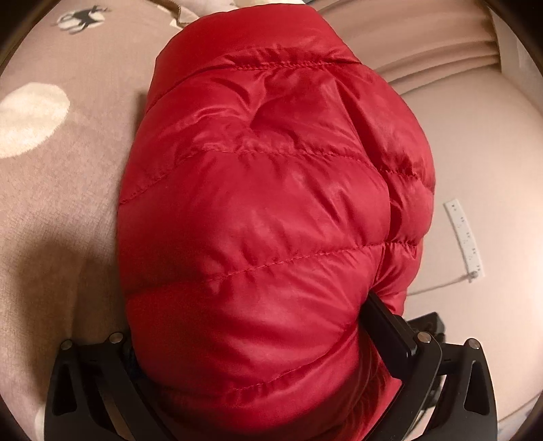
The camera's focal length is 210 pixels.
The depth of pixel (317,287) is 0.065 meters.
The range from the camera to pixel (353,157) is 0.075 meters.
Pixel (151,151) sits 0.066 meters from the camera.
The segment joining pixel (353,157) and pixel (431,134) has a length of 1.264 meters.
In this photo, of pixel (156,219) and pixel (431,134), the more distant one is pixel (431,134).
